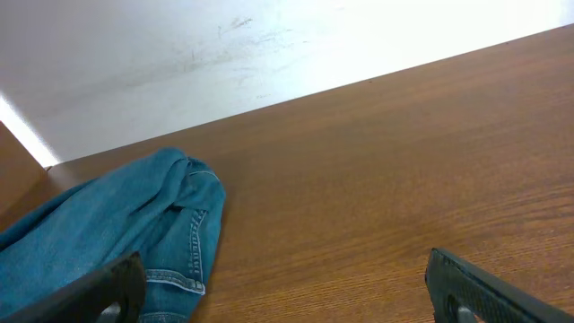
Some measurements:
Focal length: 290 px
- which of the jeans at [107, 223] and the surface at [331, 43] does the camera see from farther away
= surface at [331, 43]
